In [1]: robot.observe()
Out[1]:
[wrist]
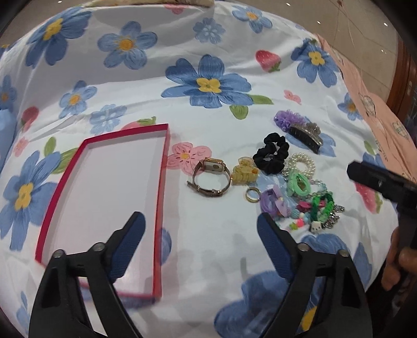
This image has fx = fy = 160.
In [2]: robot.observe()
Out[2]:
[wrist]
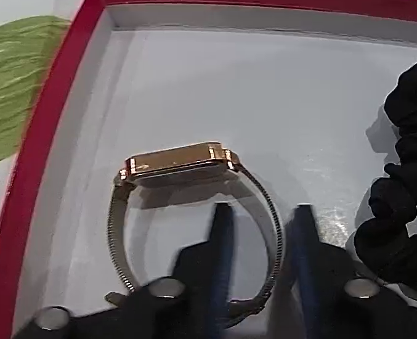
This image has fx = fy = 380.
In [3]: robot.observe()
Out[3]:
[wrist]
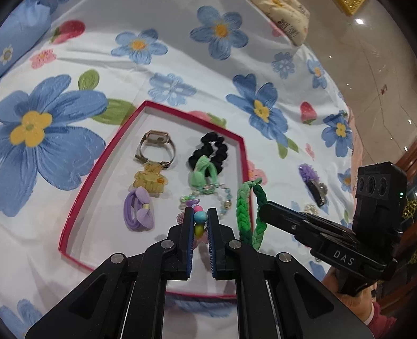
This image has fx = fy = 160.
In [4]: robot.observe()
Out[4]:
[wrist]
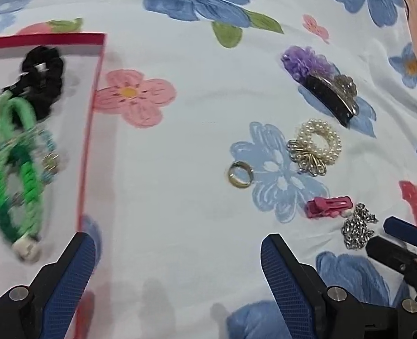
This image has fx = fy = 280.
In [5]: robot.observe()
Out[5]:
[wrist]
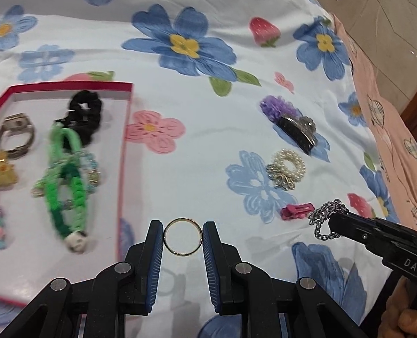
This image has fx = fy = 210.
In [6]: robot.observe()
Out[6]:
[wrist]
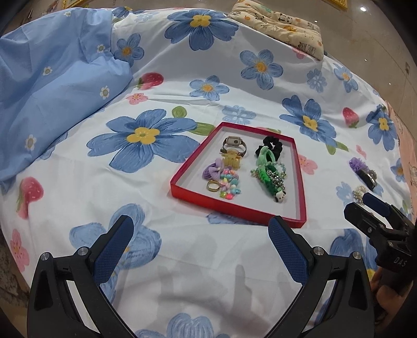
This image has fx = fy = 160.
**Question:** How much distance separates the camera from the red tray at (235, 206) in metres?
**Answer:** around 0.209 meters

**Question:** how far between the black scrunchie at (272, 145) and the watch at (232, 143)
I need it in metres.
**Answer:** around 0.103 meters

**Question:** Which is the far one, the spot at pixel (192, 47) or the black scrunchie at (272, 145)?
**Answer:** the spot at pixel (192, 47)

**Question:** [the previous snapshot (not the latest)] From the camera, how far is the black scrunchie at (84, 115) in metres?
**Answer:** around 0.226 meters

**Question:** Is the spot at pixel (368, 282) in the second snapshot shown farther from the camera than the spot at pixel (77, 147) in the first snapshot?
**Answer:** no

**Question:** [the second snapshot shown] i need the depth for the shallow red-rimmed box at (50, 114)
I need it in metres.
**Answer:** around 0.135 meters

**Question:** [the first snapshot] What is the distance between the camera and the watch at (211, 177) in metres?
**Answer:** around 0.247 meters

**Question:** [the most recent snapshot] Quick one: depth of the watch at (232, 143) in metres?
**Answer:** around 0.384 meters

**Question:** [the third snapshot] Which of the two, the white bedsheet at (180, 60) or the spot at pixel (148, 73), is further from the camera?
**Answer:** the white bedsheet at (180, 60)

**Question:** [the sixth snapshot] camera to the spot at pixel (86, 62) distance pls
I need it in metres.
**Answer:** around 0.426 meters

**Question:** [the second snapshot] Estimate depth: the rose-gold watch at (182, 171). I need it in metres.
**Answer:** around 0.120 meters

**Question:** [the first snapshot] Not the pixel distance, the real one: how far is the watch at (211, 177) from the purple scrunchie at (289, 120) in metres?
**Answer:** around 0.251 meters

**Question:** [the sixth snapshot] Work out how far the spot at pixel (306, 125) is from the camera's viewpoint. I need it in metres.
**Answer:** around 0.504 meters

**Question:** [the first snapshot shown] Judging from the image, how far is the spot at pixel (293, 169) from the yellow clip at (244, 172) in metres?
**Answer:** around 0.102 meters

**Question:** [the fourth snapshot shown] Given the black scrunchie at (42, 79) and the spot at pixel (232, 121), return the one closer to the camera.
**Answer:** the black scrunchie at (42, 79)

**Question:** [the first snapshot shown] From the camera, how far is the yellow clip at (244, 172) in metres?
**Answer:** around 0.225 meters

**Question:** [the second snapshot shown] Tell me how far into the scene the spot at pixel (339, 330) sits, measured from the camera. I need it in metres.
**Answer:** around 0.072 meters

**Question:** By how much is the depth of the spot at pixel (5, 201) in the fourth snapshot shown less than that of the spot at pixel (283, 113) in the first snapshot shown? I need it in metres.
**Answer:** 0.198 meters

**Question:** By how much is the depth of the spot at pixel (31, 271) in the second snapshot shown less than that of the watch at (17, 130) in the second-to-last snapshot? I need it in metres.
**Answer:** 0.069 meters

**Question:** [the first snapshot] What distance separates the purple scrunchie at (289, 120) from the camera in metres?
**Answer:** around 0.332 meters

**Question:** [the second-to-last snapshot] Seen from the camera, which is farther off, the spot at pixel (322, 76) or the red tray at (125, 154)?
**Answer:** the spot at pixel (322, 76)

